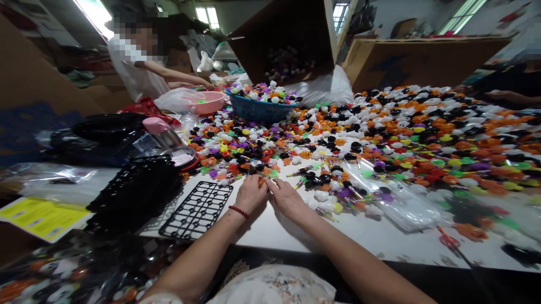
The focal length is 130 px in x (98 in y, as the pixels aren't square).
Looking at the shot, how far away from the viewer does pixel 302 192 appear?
44.9cm

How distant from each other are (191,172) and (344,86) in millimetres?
1015

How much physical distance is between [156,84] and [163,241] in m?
1.359

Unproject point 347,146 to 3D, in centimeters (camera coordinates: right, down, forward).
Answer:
(38.9, -4.2, 64.5)

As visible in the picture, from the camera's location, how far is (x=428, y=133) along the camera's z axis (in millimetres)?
531

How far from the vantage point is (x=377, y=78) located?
894 millimetres

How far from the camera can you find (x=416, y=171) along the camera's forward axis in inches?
18.99

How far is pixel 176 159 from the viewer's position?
0.537 m

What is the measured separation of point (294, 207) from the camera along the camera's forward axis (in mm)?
322

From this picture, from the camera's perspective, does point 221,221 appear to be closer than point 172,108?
Yes

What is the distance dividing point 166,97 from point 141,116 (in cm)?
30.1

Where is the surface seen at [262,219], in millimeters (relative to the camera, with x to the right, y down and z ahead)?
(-12, 250, 377)

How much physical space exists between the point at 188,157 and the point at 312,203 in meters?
0.515

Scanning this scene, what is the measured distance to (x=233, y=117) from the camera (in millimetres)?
731

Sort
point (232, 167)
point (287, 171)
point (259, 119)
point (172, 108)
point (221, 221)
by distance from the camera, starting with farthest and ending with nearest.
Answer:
1. point (172, 108)
2. point (259, 119)
3. point (287, 171)
4. point (232, 167)
5. point (221, 221)

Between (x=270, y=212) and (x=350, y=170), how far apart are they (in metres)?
0.355

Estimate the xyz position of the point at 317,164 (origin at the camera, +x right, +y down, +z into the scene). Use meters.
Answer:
(0.209, 0.066, 0.546)

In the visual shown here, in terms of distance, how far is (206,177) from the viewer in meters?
0.500

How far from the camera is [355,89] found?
965 mm

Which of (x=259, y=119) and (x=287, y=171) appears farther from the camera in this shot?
(x=259, y=119)

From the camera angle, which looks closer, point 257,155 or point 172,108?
point 257,155

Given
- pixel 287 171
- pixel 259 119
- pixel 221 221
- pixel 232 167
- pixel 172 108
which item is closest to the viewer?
pixel 221 221

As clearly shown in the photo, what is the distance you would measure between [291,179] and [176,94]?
0.861 metres
